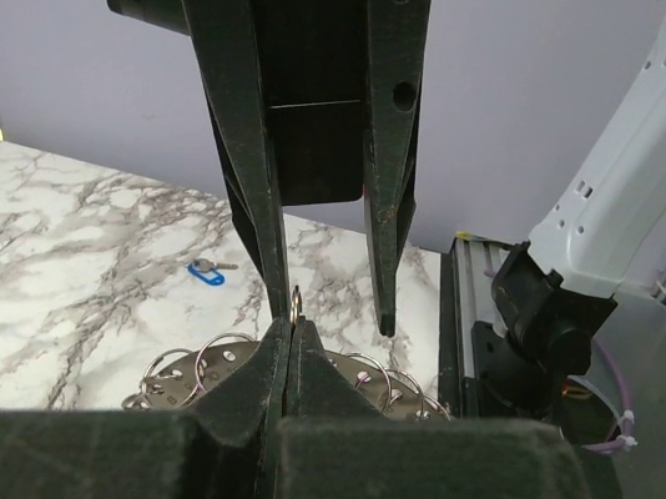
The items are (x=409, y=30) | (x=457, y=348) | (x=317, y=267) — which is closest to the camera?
(x=409, y=30)

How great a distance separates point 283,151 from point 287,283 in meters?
0.057

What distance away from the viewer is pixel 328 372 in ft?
0.327

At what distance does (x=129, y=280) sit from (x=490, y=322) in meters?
0.408

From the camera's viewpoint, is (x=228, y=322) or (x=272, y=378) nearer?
(x=272, y=378)

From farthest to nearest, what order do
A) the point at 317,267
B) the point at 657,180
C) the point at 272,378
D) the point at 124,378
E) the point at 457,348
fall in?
1. the point at 317,267
2. the point at 457,348
3. the point at 124,378
4. the point at 657,180
5. the point at 272,378

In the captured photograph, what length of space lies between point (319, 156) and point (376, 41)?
54mm

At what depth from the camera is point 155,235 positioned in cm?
59.2

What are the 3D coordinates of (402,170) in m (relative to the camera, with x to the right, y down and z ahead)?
(0.023, -0.027, 0.168)

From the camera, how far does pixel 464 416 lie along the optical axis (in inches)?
17.40

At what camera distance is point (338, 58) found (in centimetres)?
17.7

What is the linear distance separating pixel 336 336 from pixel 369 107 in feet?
1.171

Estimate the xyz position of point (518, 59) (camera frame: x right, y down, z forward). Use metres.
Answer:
(0.223, -0.229, 0.604)

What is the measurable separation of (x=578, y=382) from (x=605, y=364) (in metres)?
0.058

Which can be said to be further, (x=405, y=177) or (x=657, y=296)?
(x=657, y=296)

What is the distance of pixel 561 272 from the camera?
1.208ft

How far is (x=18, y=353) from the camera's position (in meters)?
0.399

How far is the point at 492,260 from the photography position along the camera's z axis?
69.6 centimetres

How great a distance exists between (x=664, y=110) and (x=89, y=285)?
50.5 centimetres

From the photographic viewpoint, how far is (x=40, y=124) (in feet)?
2.505

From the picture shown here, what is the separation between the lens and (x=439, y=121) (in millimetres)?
657

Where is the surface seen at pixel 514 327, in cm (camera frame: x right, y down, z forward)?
(15.0, 6.5, 40.6)

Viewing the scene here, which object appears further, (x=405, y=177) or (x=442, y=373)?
(x=442, y=373)
